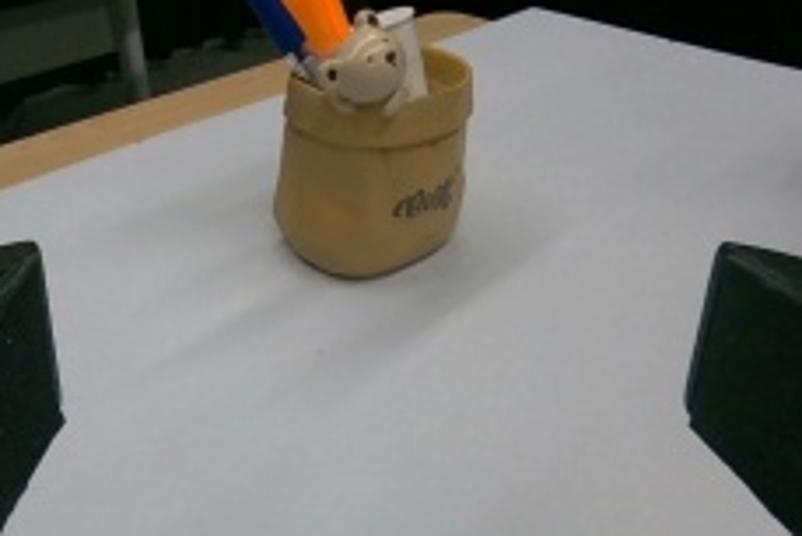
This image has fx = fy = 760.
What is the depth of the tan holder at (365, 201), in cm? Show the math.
Real size ≈ 7.7 cm
Opposite edges: (282, 152), (463, 167)
Size in pixels = √((463 - 282)² + (167 - 152)²) = 182 px
Depth = focal length × real size / size in pixels = 760 × 7.7 / 182 = 32.2 cm
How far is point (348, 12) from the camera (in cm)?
155.6
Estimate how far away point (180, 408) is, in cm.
26.6
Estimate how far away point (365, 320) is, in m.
0.31
